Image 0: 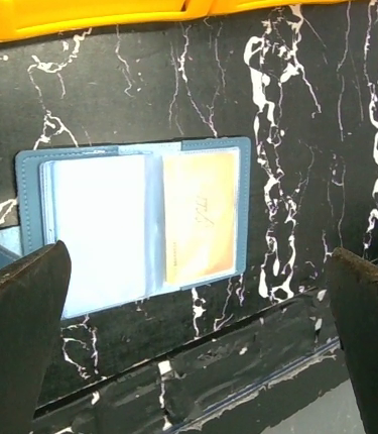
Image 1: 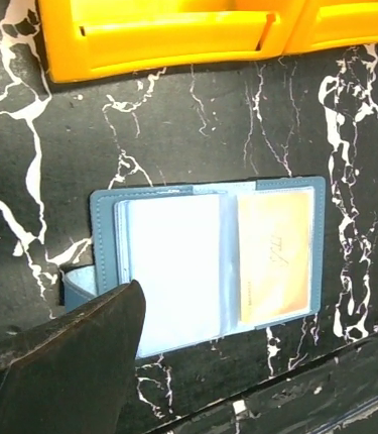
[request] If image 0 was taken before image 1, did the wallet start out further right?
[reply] no
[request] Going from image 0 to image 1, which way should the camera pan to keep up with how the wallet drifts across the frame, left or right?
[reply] right
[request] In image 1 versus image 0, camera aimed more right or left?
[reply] left
